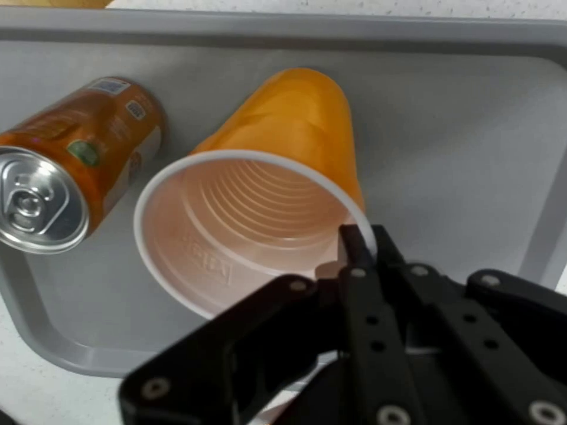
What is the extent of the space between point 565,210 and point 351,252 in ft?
0.675

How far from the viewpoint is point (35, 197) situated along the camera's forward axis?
0.604ft

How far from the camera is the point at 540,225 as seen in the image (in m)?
0.291

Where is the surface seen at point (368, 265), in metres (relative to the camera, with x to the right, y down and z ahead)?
(0.026, 0.016, 0.129)

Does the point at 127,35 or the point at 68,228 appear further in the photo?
the point at 127,35

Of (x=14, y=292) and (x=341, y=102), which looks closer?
(x=341, y=102)

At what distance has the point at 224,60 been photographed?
0.249m

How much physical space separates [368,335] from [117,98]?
19.8 centimetres

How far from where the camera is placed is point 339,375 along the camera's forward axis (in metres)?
0.088

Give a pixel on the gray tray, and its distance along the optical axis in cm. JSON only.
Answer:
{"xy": [464, 153], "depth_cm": 26.9}

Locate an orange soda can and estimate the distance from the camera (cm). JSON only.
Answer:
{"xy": [68, 159], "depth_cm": 18.0}

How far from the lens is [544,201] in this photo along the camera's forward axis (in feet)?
0.926

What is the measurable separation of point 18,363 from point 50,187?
325 millimetres

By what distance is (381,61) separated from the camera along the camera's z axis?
0.243 metres

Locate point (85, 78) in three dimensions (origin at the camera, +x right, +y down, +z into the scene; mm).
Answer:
(-120, -82, 261)

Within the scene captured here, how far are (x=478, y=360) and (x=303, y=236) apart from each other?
0.129 m

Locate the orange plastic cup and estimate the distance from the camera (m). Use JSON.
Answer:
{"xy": [259, 200], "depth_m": 0.209}

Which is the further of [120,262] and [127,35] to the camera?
[120,262]

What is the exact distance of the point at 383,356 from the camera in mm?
84

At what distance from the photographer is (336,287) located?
0.124 metres
